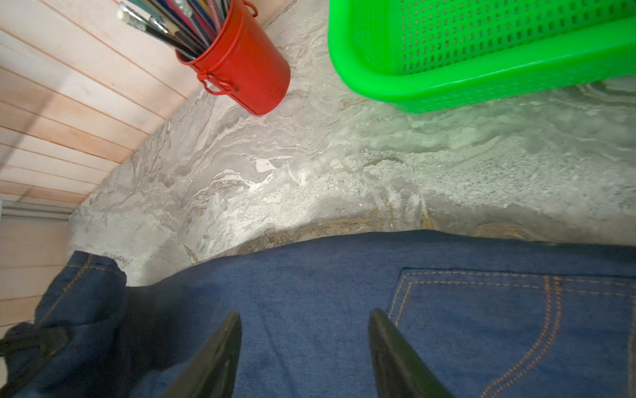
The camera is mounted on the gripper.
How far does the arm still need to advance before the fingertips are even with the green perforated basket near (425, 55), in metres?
0.209 metres

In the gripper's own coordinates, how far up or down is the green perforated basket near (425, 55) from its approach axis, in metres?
Up by 0.107 metres

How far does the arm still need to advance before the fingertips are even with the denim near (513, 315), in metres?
0.039 metres

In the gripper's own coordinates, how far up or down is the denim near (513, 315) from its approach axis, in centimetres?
Down by 4.6 centimetres

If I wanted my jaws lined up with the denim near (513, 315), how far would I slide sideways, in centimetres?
Right by 13.9 centimetres

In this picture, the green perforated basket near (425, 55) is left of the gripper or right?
Right

